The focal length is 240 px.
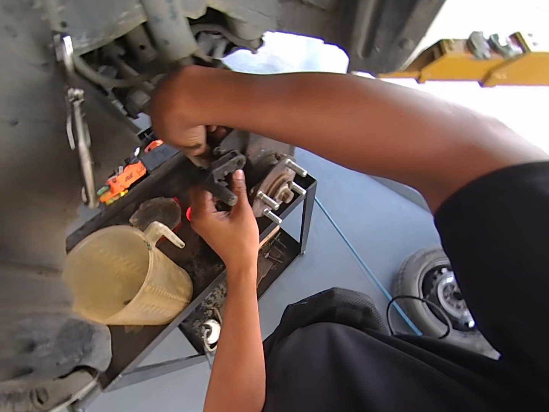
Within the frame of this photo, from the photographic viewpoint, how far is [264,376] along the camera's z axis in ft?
1.161

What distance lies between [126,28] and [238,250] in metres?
0.380

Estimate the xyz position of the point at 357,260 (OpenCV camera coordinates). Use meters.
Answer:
(0.397, 0.260, 1.158)

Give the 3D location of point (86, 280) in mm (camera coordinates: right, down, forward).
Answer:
(-417, 165, 540)

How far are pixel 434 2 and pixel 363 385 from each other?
51.9cm

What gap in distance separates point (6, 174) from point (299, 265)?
4.573 feet

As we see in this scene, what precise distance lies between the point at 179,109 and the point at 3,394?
259 mm

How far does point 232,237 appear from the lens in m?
0.328

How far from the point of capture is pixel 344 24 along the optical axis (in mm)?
513

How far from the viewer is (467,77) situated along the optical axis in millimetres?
663

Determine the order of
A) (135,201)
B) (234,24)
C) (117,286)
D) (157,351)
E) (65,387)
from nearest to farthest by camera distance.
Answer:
(65,387) → (234,24) → (117,286) → (135,201) → (157,351)

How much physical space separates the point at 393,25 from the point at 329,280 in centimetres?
135.7

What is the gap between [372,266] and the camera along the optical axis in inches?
58.97

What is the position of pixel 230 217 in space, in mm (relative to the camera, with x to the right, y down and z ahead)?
(-61, 16, 334)

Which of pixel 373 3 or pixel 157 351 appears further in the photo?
pixel 157 351

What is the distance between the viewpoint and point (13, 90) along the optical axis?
1.009ft

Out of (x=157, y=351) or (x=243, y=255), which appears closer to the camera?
(x=243, y=255)

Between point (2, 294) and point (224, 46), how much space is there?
0.679 metres

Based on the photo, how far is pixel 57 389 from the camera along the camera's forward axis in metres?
0.230

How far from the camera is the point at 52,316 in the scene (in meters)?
0.326

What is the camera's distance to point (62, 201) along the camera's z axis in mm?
423

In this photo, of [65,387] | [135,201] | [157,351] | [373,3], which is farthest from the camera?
[157,351]

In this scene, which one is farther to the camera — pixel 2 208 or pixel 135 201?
pixel 135 201
